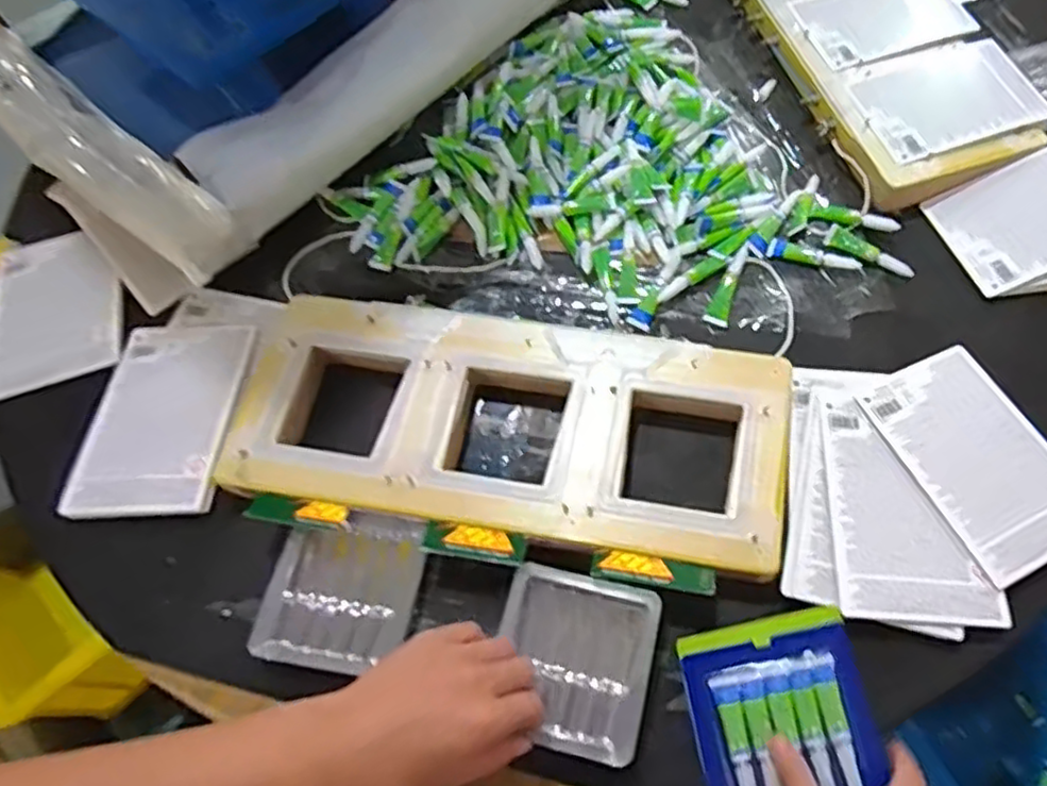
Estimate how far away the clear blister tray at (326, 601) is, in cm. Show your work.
Edge pixels: (265, 589), (411, 621)
Physical size ≈ 10.8 cm
Size in the image = √((411 − 265)² + (621 − 589)²) = 149 px
Focal length ≈ 710 px
Distance = focal length × physical size / size in the image = 710 × 10.8 / 149 = 51.5 cm
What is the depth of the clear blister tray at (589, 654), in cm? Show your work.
Edge pixels: (593, 578), (554, 751)
Physical size ≈ 11.8 cm
Size in the image = √((593 − 554)² + (751 − 578)²) = 177 px
Distance = focal length × physical size / size in the image = 710 × 11.8 / 177 = 47.3 cm
